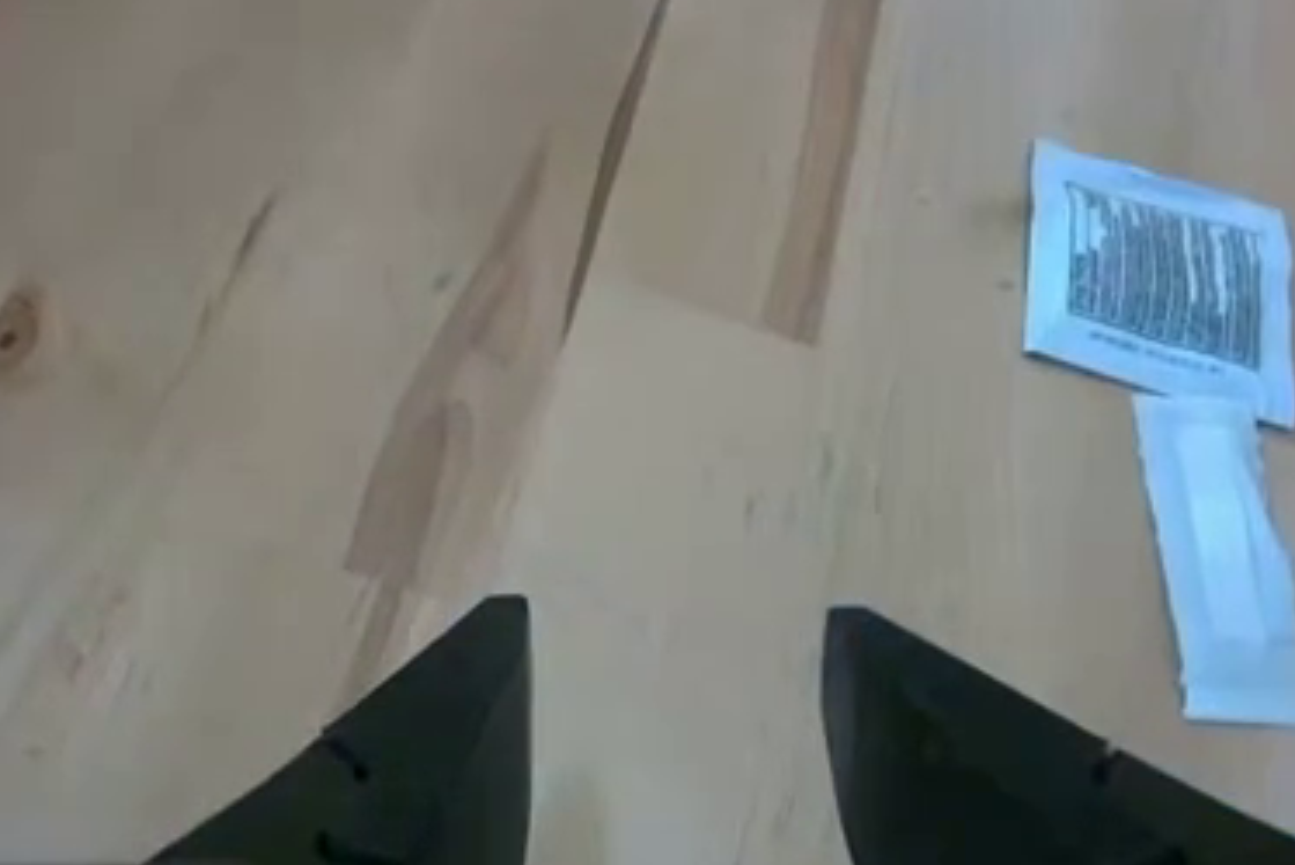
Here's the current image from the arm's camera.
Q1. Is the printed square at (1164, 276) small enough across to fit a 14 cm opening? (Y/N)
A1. Y

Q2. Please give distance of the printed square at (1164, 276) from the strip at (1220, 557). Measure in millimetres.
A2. 58

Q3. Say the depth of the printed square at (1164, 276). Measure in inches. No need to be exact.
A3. 9

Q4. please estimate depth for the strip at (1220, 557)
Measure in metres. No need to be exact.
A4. 0.20

